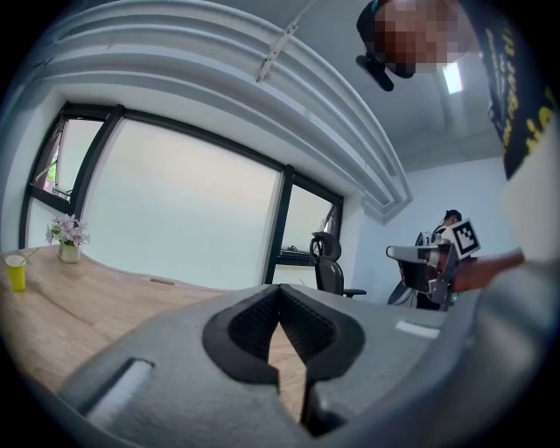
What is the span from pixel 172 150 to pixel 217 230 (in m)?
0.749

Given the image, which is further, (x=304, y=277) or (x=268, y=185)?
(x=304, y=277)

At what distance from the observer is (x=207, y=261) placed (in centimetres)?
93.5

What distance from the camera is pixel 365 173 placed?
140.8 cm

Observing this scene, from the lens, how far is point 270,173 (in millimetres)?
1257

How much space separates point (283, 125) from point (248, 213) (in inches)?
31.20

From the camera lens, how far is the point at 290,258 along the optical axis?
4.078 ft

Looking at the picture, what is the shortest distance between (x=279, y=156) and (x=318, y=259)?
930 mm

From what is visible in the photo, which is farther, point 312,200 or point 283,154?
point 312,200

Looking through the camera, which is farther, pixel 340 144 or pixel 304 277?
pixel 304 277

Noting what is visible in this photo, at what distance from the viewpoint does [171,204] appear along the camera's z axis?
31.80 inches

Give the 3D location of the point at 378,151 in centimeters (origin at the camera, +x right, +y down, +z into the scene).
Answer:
(98.1, -70.1, 104.2)

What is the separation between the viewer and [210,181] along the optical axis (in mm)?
963

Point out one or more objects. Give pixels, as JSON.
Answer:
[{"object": "small flower vase", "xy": [67, 241]}, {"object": "yellow cup", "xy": [17, 271]}]

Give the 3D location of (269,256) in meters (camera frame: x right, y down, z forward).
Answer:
(-0.083, 0.296, 1.103)

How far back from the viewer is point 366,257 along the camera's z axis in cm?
153.1

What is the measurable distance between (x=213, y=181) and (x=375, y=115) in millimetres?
2622

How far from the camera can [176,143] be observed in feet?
2.639
